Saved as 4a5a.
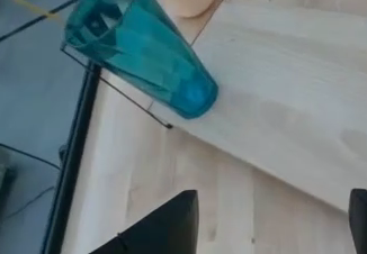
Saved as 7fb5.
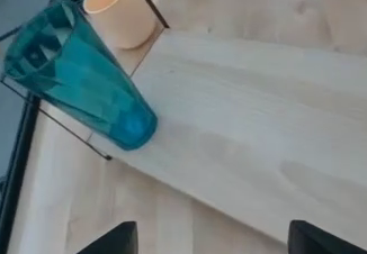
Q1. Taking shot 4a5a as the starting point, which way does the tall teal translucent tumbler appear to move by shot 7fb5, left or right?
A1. left

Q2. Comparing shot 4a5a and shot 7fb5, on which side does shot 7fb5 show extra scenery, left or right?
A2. right

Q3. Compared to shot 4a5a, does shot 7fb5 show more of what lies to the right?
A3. yes

